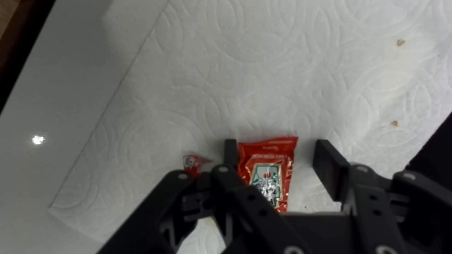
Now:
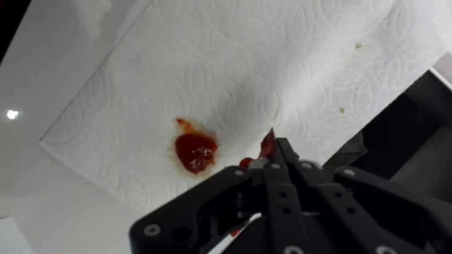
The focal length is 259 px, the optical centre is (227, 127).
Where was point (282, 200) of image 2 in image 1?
on the gripper
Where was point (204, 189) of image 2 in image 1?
on the gripper
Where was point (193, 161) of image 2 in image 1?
hidden
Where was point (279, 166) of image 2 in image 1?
on the gripper
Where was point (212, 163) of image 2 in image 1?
hidden
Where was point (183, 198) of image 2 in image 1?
on the gripper
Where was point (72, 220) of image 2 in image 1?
out of view
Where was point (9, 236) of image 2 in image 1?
out of view
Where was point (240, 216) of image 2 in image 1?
on the gripper
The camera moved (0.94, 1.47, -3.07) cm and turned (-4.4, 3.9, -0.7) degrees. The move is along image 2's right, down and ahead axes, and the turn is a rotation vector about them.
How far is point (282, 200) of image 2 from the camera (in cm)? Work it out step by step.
In image 1: it moves with the camera, so can't triangulate
Depth ≈ 9.4 cm
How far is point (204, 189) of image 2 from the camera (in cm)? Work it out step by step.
In image 1: it moves with the camera, so can't triangulate
Depth ≈ 10.7 cm
